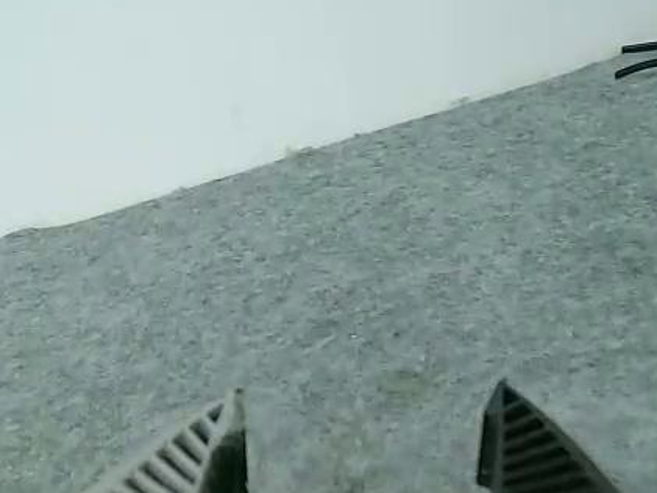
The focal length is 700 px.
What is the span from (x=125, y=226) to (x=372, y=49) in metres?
0.187

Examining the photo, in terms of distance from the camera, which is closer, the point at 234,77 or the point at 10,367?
the point at 10,367

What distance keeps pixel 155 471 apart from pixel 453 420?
0.183m

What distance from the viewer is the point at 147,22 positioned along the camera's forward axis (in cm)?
40.1

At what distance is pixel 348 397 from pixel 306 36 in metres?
0.238

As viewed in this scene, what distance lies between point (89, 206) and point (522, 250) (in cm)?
26.6

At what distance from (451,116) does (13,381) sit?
0.305m

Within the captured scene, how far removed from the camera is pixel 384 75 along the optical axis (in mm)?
456

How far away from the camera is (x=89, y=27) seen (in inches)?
15.54

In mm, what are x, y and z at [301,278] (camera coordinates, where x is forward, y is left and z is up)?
(353, 13, -16)

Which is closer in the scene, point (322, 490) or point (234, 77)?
point (322, 490)

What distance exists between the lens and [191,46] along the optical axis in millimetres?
414

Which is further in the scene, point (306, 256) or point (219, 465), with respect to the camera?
point (306, 256)

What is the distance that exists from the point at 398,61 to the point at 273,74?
3.17 inches

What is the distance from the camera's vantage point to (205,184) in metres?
0.453

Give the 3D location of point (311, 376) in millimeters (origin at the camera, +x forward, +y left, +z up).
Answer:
(296, 7, -55)

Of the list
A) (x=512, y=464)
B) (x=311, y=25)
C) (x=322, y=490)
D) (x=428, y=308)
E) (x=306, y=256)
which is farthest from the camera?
(x=311, y=25)

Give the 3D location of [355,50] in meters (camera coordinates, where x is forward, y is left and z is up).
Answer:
(0.442, -0.016, 0.120)

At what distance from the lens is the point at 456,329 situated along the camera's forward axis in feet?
0.995

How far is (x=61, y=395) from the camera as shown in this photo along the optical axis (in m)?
0.316

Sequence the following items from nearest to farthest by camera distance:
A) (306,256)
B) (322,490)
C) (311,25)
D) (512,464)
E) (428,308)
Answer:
(512,464) < (322,490) < (428,308) < (306,256) < (311,25)

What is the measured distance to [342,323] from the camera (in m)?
0.320

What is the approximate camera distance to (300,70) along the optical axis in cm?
43.9
